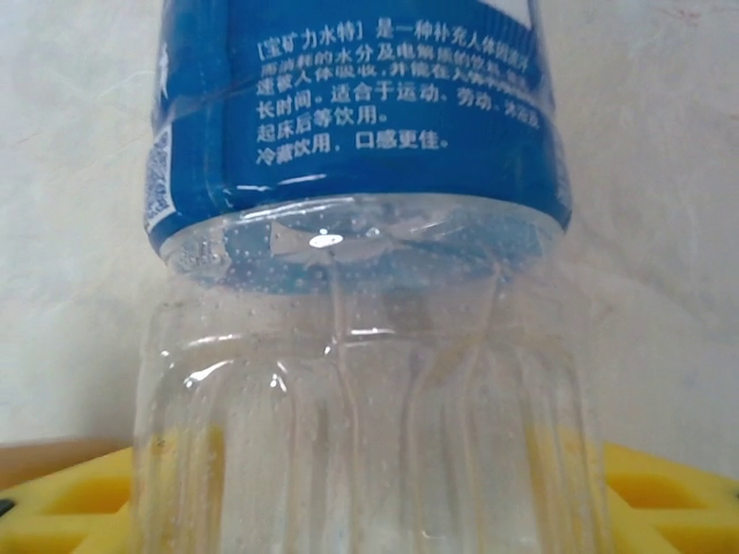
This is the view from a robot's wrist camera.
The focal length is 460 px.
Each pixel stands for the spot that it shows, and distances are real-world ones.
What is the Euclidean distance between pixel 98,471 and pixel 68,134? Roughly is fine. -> 10 cm.
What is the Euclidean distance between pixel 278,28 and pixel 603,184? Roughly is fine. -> 8 cm.
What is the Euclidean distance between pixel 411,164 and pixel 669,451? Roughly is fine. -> 9 cm.
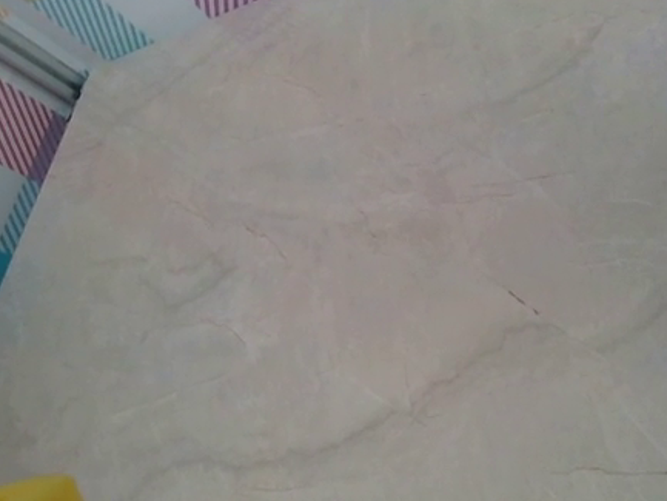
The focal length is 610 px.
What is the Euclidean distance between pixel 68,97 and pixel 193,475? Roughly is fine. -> 54 cm.
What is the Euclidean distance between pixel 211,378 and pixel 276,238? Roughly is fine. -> 9 cm.
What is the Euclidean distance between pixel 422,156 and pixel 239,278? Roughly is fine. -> 13 cm.
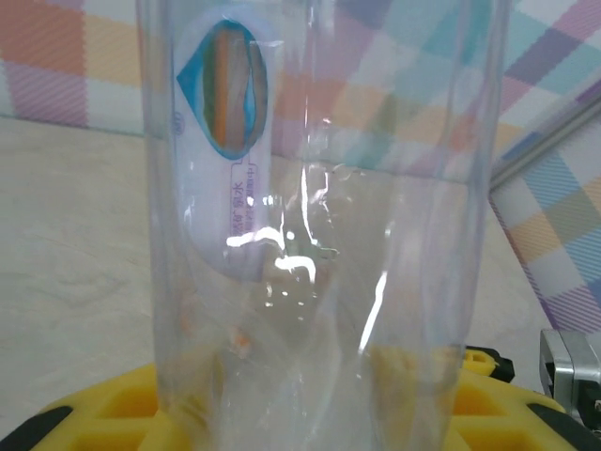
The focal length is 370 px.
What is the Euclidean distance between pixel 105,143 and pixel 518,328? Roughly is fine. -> 78 cm.
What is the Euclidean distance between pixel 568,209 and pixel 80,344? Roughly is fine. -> 89 cm.
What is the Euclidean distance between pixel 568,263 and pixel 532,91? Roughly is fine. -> 36 cm.
